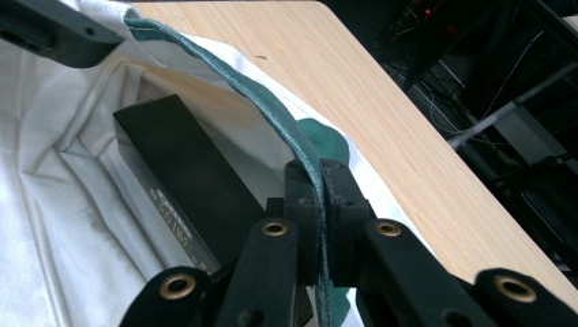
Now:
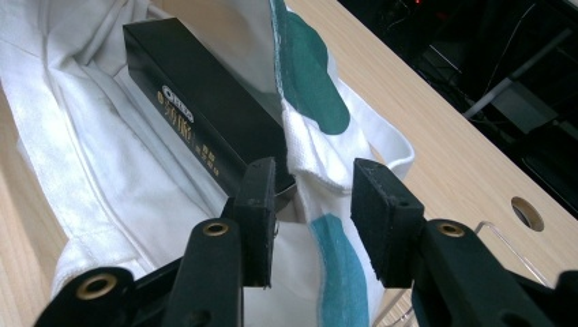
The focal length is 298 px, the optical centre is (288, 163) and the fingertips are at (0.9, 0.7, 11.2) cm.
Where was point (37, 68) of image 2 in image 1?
[5, 167]
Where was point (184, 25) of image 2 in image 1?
[183, 101]
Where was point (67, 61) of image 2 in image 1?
[43, 157]
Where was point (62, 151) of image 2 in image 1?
[26, 291]
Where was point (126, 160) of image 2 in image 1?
[108, 287]
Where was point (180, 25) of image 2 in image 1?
[179, 103]
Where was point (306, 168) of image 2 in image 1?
out of view
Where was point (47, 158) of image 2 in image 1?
[6, 310]
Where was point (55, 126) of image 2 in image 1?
[22, 252]
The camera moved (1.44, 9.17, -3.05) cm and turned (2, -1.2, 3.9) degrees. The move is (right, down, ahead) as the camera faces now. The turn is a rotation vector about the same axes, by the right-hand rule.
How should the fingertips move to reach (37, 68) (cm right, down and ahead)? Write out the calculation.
In image 1: (5, 167)
Lens distortion: small
Corrected for the turn = (5, 167) rotated by (-2, 1.2, -3.9) degrees = (17, 196)
Shift in y = 196 - 68 = 128 px
Pixels from centre = 196 - 163 = 33 px
Depth = (focal length * move down - pixels from centre * move ahead) / shift = (298 * 9.17 - 33 * (-3.05)) / 128 = (2732.66 - (-100.65)) / 128 = 2833.31 / 128 = 22.1 cm
Right of the camera ≈ -18.9 cm
Down from the camera ≈ -7.1 cm
Offset = (right, down, depth) - fingertips = (-18.9, -7.1, 22.1) - (0.9, 0.7, 11.2) = (-19.8, -7.8, 10.9) cm
Is that point where the fingertips would close? no
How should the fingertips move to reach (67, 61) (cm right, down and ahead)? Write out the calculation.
In image 1: (43, 157)
Lens distortion: small
Corrected for the turn = (43, 157) rotated by (-2, 1.2, -3.9) degrees = (54, 184)
Shift in y = 184 - 61 = 123 px
Pixels from centre = 184 - 163 = 21 px
Depth = (focal length * move down - pixels from centre * move ahead) / shift = (298 * 9.17 - 21 * (-3.05)) / 123 = (2732.66 - (-64.05)) / 123 = 2796.71 / 123 = 22.7 cm
Right of the camera ≈ -17.1 cm
Down from the camera ≈ -7.8 cm
Offset = (right, down, depth) - fingertips = (-17.1, -7.8, 22.7) - (0.9, 0.7, 11.2) = (-18.0, -8.5, 11.5) cm
Is that point where the fingertips would close? no
